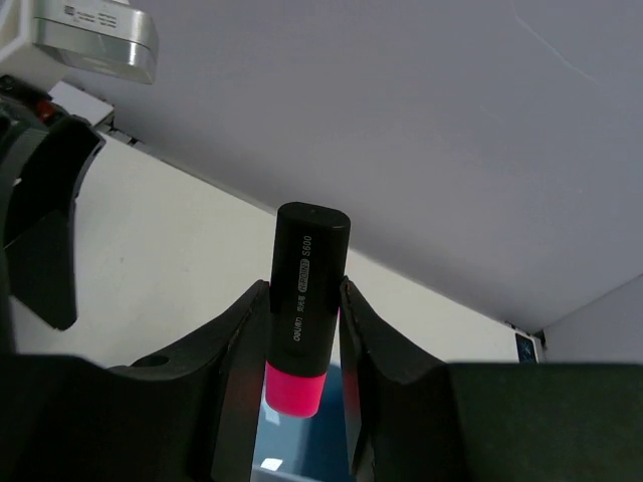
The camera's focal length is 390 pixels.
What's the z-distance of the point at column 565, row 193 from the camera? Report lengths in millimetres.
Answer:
Roughly 475 mm from the viewpoint.
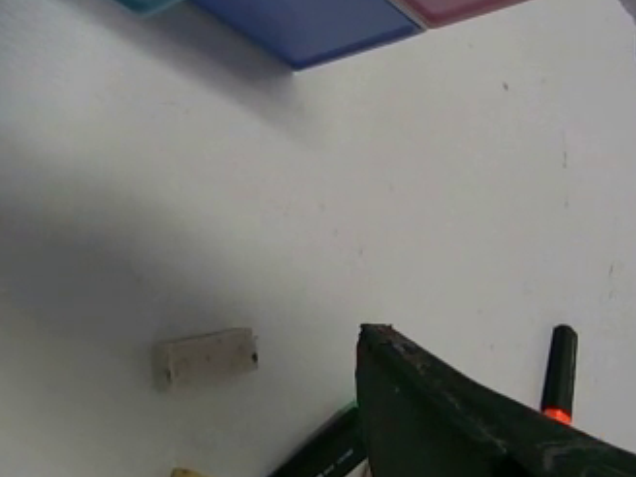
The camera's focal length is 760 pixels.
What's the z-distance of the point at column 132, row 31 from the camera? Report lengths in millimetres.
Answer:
Roughly 331 mm from the viewpoint.
